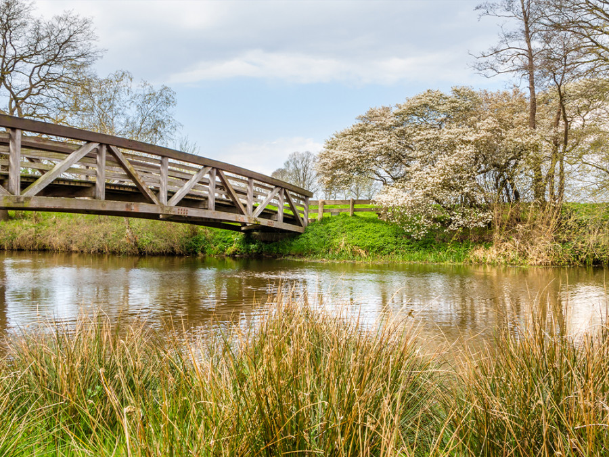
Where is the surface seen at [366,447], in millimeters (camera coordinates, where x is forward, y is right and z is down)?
(1683, 247, 874)

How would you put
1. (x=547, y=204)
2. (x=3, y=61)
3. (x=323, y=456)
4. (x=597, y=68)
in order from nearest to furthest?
(x=323, y=456)
(x=597, y=68)
(x=547, y=204)
(x=3, y=61)

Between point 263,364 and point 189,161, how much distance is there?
10.9 meters

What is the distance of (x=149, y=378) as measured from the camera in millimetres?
2783

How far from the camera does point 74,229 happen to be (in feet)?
69.1

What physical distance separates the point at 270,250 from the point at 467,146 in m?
9.95

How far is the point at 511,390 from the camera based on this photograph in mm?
2098

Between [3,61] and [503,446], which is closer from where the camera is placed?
[503,446]

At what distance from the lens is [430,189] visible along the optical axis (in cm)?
1847

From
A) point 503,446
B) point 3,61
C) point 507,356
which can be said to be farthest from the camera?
point 3,61

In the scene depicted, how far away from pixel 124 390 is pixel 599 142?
14.4 metres

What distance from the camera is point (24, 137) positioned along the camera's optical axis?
8375 mm

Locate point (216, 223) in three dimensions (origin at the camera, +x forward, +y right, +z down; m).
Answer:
(16.70, -3.49, -0.19)

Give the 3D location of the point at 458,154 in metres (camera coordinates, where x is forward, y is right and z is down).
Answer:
(18.31, 6.68, -3.20)

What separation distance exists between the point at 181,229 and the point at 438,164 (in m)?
12.7

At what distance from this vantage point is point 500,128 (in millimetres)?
18266

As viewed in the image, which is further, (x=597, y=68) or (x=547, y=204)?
(x=547, y=204)

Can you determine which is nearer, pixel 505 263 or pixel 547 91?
pixel 505 263

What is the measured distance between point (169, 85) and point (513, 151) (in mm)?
17729

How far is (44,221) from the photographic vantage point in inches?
882

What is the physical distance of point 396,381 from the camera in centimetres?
229

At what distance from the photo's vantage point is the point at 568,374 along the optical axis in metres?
2.06

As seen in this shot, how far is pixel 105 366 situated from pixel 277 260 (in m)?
15.5
